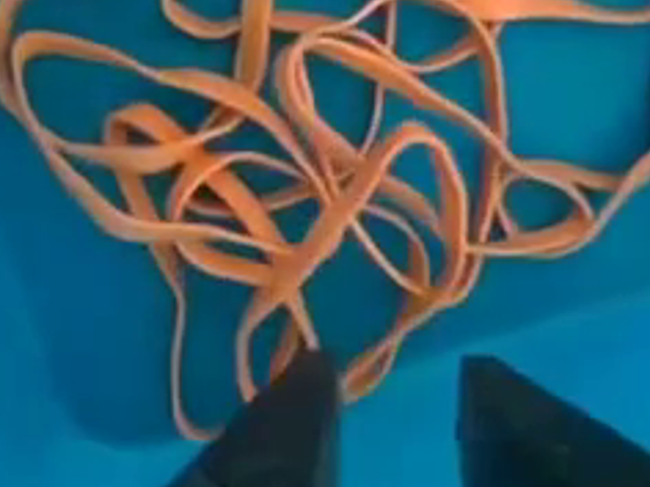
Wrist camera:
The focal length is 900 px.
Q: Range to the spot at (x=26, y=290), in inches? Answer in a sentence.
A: The spot at (x=26, y=290) appears at a camera distance of 7.7 inches.
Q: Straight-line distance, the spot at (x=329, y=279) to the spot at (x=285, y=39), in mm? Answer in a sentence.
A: A string stretched from the spot at (x=329, y=279) to the spot at (x=285, y=39) would measure 54 millimetres.
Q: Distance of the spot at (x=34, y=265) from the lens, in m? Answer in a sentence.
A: From the viewpoint of this photo, the spot at (x=34, y=265) is 0.195 metres away.
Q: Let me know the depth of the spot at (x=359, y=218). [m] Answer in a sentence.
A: The camera is separated from the spot at (x=359, y=218) by 0.197 metres.
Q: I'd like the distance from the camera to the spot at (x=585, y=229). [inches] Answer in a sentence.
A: The z-distance from the camera to the spot at (x=585, y=229) is 7.8 inches.
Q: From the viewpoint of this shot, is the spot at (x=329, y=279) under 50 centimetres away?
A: Yes.
